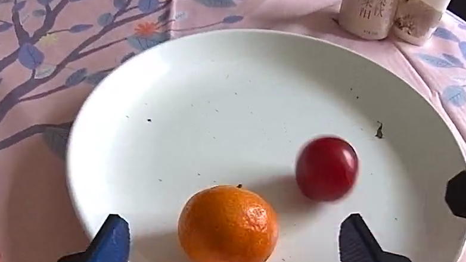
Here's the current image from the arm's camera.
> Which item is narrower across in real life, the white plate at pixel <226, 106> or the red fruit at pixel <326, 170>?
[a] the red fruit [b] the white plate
a
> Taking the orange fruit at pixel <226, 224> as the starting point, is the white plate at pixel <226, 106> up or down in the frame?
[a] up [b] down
a
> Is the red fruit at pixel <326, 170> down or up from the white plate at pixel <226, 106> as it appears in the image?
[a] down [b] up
a
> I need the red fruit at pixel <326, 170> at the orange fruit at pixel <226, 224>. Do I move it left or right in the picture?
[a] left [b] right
a
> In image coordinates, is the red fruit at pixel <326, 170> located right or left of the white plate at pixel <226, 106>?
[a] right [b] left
a
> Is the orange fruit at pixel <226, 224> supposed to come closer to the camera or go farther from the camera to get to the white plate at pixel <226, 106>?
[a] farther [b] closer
a
